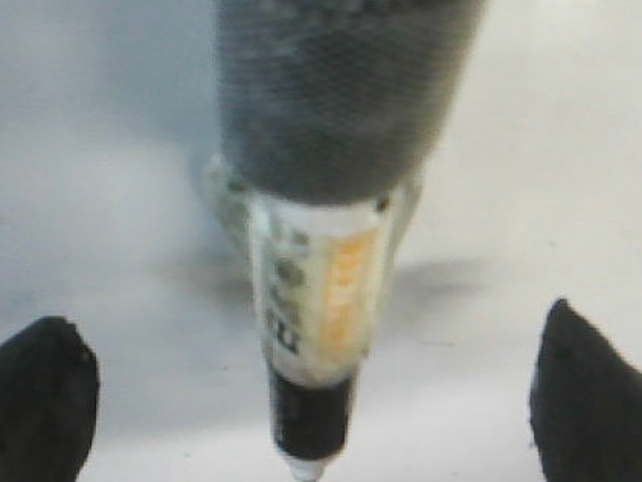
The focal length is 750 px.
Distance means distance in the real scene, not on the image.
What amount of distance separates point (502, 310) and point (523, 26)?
0.078 meters

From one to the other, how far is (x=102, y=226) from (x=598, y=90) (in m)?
0.076

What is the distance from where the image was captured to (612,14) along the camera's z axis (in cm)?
9.2

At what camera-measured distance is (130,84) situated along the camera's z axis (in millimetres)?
92

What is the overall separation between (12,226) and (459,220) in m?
0.072

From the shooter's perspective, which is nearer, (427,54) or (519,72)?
(427,54)

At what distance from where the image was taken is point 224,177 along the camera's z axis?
0.104m

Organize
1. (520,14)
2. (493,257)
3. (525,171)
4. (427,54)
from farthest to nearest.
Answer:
(493,257)
(525,171)
(520,14)
(427,54)

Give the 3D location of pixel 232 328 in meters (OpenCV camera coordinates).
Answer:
(-0.018, 0.018, 0.151)

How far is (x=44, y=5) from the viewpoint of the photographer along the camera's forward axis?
81mm

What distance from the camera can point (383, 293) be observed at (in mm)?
146

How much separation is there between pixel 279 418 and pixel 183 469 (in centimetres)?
10.3

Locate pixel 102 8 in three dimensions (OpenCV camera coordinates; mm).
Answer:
(-24, -26, 82)

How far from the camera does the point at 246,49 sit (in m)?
0.068

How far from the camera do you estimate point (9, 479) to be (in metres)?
0.092

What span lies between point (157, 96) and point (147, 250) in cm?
3.7

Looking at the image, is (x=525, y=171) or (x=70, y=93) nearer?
(x=70, y=93)

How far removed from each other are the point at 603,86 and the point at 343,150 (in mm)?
47

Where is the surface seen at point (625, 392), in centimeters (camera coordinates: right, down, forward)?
(3.6, 1.8, 9.1)

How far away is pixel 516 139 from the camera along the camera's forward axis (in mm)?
110

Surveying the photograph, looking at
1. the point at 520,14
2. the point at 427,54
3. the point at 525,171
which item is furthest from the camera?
the point at 525,171

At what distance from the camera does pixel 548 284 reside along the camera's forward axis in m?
0.150

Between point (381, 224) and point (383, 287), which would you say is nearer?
point (381, 224)
